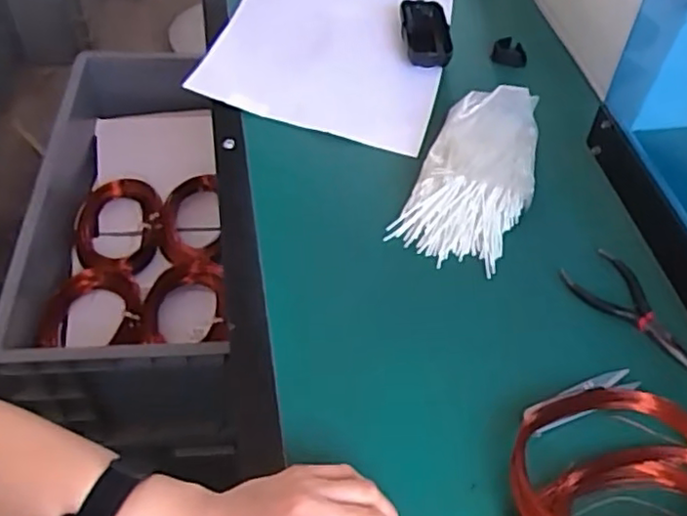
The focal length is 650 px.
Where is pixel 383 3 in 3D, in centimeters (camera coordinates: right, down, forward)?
(4.9, -31.5, 80.3)

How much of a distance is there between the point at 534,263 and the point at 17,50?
189.8cm

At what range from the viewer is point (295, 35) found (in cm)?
75.8

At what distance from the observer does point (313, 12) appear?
78.9 centimetres

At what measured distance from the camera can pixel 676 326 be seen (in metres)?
0.52

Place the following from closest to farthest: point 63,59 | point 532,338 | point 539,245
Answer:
point 532,338 < point 539,245 < point 63,59

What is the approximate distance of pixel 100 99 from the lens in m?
1.19

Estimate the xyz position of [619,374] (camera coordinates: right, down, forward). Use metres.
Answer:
(0.214, 0.091, 0.496)

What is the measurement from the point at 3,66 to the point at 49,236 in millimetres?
1101

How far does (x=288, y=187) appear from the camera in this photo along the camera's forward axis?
2.028ft

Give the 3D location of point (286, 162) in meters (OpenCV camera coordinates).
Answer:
(-0.055, -0.093, 0.638)

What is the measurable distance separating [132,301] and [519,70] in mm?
623

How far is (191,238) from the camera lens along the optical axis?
107.5 cm

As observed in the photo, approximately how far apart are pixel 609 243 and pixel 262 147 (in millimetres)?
343

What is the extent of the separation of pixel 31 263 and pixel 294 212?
55.4 centimetres

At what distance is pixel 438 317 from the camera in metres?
0.52

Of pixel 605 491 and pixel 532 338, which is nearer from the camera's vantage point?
pixel 605 491

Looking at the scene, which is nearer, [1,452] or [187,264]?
[1,452]

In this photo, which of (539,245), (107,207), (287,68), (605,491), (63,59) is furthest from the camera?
(63,59)

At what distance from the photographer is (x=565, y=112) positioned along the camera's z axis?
2.256ft

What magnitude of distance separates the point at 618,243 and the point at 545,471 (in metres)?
0.24

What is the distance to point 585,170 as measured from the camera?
2.089ft

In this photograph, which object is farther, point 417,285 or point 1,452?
point 417,285
